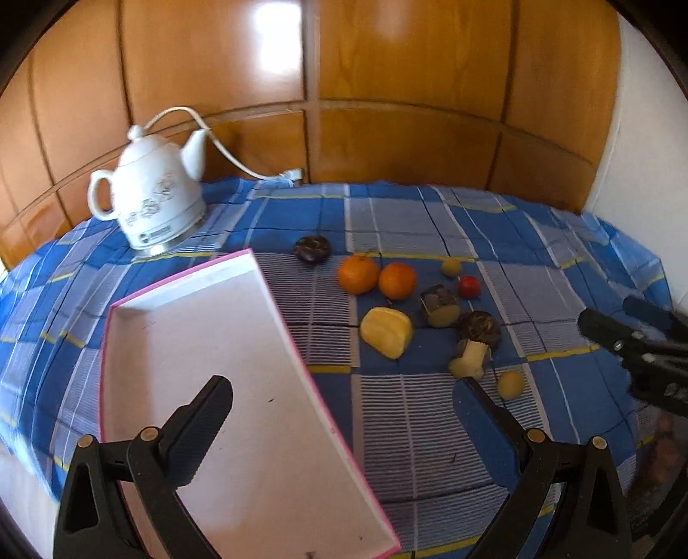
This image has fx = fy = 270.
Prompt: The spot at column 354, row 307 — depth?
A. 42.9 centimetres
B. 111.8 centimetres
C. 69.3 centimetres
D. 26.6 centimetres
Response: D

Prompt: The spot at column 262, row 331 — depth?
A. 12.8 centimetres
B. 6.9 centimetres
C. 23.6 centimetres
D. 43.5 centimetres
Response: C

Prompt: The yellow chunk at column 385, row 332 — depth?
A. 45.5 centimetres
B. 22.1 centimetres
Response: B

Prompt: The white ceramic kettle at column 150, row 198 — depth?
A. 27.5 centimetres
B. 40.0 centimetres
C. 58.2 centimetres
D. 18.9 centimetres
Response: A

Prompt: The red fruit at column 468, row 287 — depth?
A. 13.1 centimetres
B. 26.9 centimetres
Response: B

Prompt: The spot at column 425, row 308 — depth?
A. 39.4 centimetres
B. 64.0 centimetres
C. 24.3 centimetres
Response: C

